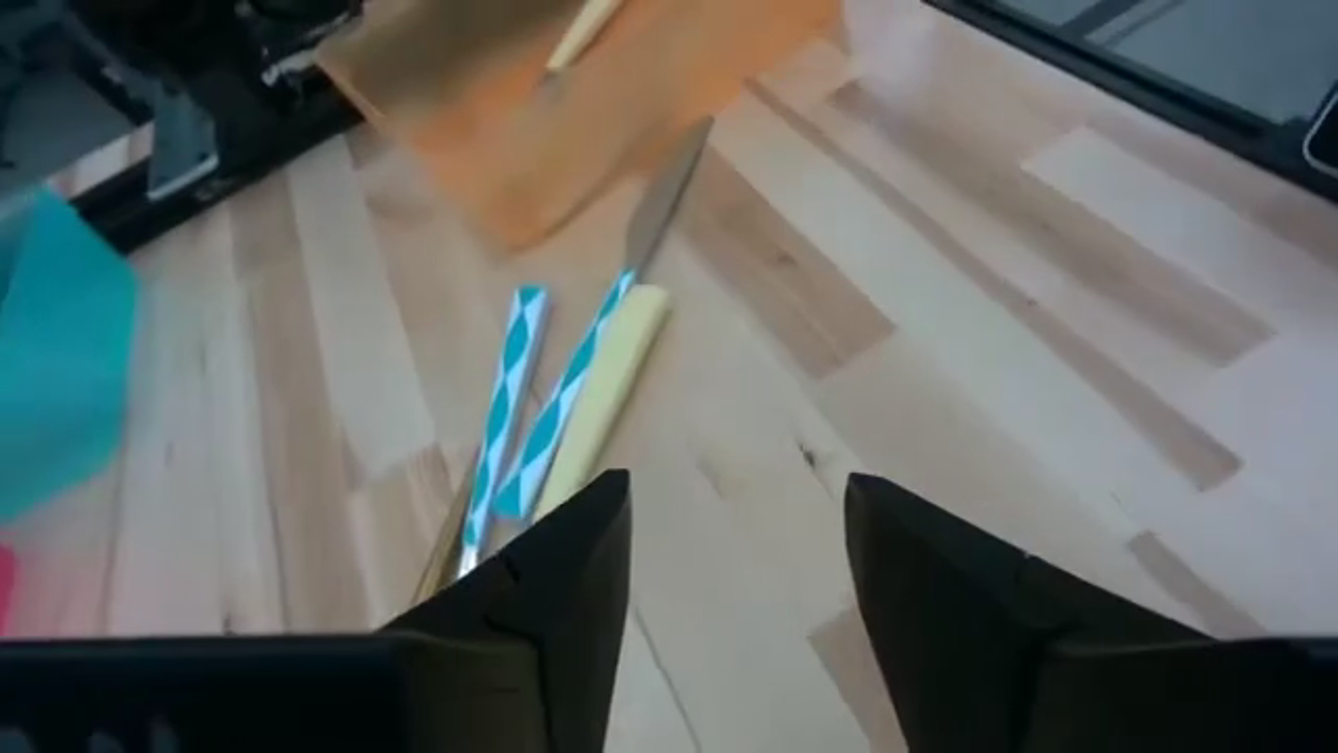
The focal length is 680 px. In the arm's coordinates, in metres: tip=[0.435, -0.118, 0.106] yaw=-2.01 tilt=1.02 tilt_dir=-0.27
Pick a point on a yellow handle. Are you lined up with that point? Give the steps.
Yellow handle: at (642, 310)
Going straight down, the gripper lands at: (815, 666)
Offset right in the picture ≈ -0.051 m
Offset up in the picture ≈ 0.139 m
Picture right, in the arm's axes = (cos(yaw), sin(yaw)) = (cos(-2.01), sin(-2.01)) = (-0.425, -0.905)
Picture up, in the arm's axes = (-sin(yaw), cos(yaw)) = (0.905, -0.425)
Move = offset right × picture right + offset up × picture up = -0.051 × (-0.425, -0.905) + 0.139 × (0.905, -0.425) = (0.147, -0.013) m
Target = tip + move = (0.435, -0.118) + (0.147, -0.013) = (0.582, -0.131) m
Length of the move = √(0.147² + (-0.013)²) = 0.148 m
Lined up (within 0.02 m)? 0.148 ≥ 0.02, so no
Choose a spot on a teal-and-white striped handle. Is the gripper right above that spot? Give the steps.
Teal-and-white striped handle: at (523, 484)
Going straight down, the gripper lands at: (815, 666)
Offset right in the picture ≈ -0.095 m
Offset up in the picture ≈ 0.067 m
Picture right, in the arm's axes = (cos(yaw), sin(yaw)) = (cos(-2.01), sin(-2.01)) = (-0.425, -0.905)
Picture up, in the arm's axes = (-sin(yaw), cos(yaw)) = (0.905, -0.425)
Move = offset right × picture right + offset up × picture up = -0.095 × (-0.425, -0.905) + 0.067 × (0.905, -0.425) = (0.101, 0.058) m
Target = tip + move = (0.435, -0.118) + (0.101, 0.058) = (0.536, -0.060) m
Length of the move = √(0.101² + 0.058²) = 0.116 m
Lined up (within 0.02 m)? 0.116 ≥ 0.02, so no
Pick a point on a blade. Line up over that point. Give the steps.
Blade: at (657, 208)
Going straight down, the gripper lands at: (815, 666)
Offset right in the picture ≈ -0.046 m
Offset up in the picture ≈ 0.206 m
Picture right, in the arm's axes = (cos(yaw), sin(yaw)) = (cos(-2.01), sin(-2.01)) = (-0.425, -0.905)
Picture up, in the arm's axes = (-sin(yaw), cos(yaw)) = (0.905, -0.425)
Move = offset right × picture right + offset up × picture up = -0.046 × (-0.425, -0.905) + 0.206 × (0.905, -0.425) = (0.206, -0.046) m
Target = tip + move = (0.435, -0.118) + (0.206, -0.046) = (0.641, -0.164) m
Length of the move = √(0.206² + (-0.046)²) = 0.211 m
Already lined up (within 0.02 m)? 0.211 ≥ 0.02, so no
